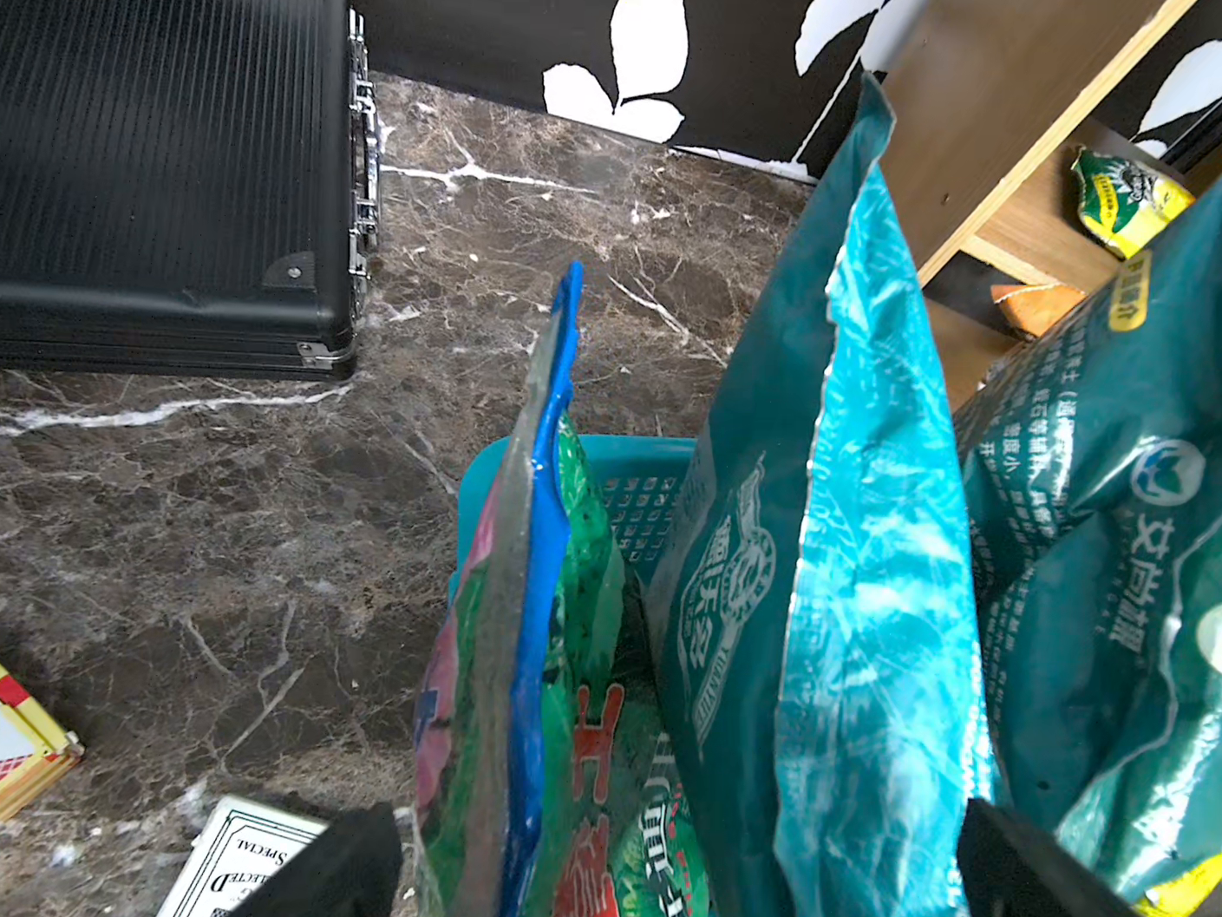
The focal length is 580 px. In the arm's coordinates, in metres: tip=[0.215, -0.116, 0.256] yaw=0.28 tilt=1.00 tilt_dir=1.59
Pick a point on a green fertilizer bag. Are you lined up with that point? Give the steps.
Green fertilizer bag: pixel (1121, 432)
Where the gripper would land if lowered vertically: (585, 831)
Error right in the picture ≈ 0.136 m
Error up in the picture ≈ 0.098 m
Picture right, in the arm's axes = (cos(yaw), sin(yaw)) = (cos(0.28), sin(0.28)) = (0.961, 0.276)
Picture up, in the arm's axes = (-sin(yaw), cos(yaw)) = (-0.276, 0.961)
Move = error right × picture right + error up × picture up = 0.136 × (0.961, 0.276) + 0.098 × (-0.276, 0.961) = (0.104, 0.132) m
New position = tip + move = (0.215, -0.116) + (0.104, 0.132) = (0.319, 0.016) m
Length of the move = √(0.104² + 0.132²) = 0.168 m
Lined up (within 0.02 m)? 0.168 ≥ 0.02, so no
